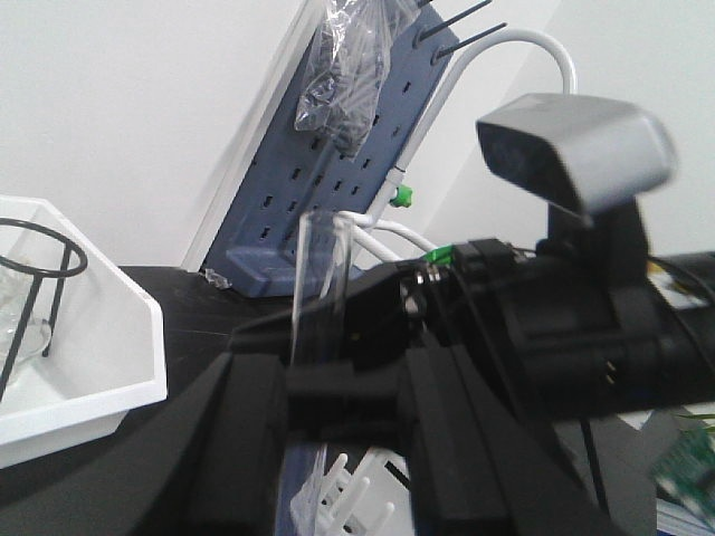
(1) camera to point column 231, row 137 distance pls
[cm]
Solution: Around 76.9 cm
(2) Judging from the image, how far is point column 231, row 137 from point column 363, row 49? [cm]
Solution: Around 22.5 cm
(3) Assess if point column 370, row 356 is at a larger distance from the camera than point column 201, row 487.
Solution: Yes
